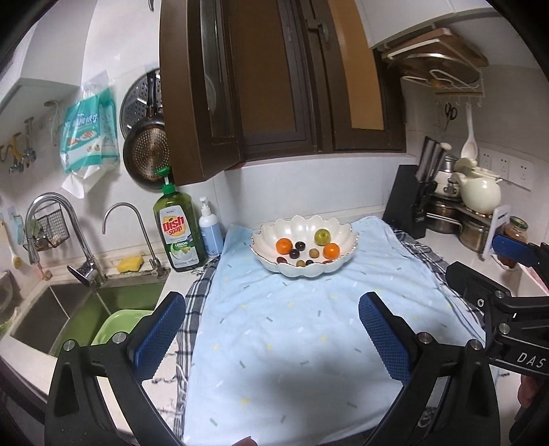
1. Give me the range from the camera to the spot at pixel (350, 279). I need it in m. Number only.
0.46
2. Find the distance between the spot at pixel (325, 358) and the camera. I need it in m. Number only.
0.29
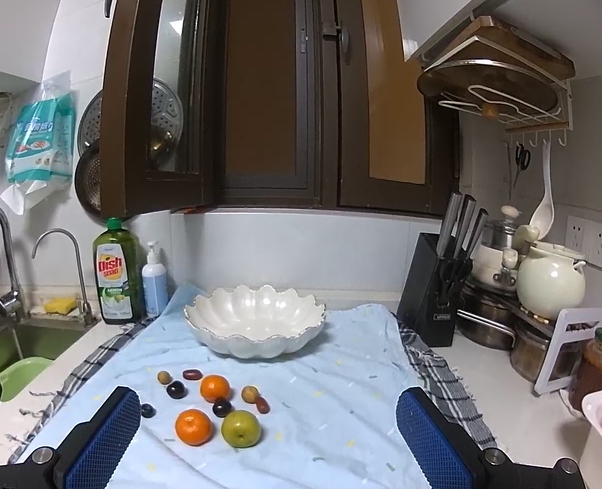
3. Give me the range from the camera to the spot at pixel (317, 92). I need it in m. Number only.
0.79
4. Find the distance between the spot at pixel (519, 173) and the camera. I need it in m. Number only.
0.62
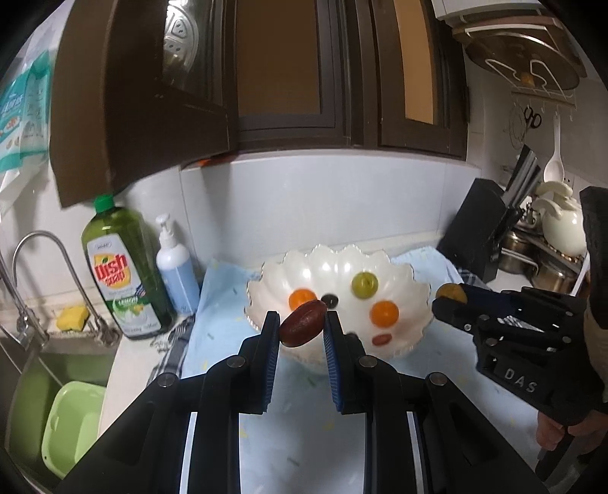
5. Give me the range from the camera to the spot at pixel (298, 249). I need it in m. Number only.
0.47
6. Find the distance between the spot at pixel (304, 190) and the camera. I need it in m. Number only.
0.41
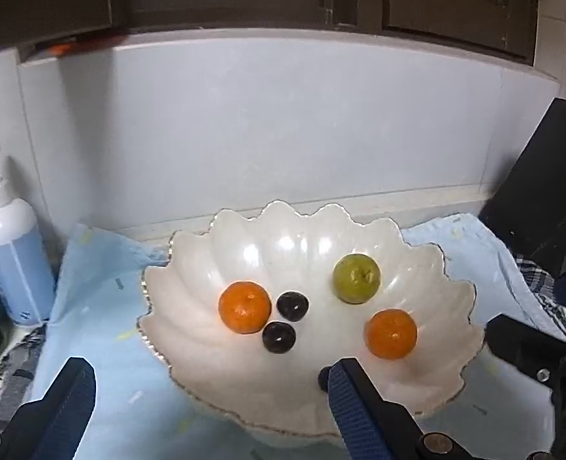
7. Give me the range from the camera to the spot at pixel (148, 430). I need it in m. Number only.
0.26
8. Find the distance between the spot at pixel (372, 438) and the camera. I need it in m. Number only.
0.08
